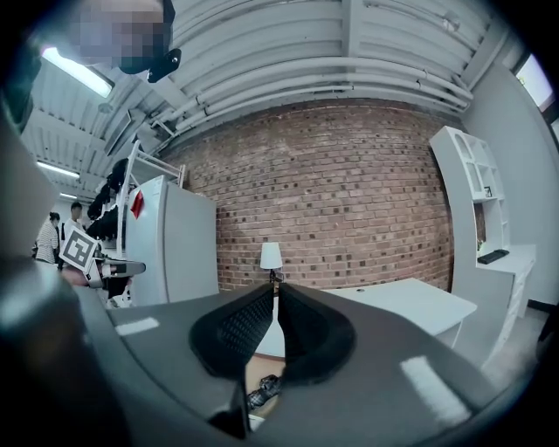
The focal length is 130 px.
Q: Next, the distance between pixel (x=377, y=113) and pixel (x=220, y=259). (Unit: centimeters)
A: 208.7 cm
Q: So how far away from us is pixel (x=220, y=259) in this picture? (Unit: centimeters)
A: 112.1 cm
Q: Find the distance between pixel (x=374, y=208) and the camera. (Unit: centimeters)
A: 87.1 cm
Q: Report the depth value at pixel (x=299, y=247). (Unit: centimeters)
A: 97.4 cm
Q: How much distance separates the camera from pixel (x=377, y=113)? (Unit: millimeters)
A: 918 mm
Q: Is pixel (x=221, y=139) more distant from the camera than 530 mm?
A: yes
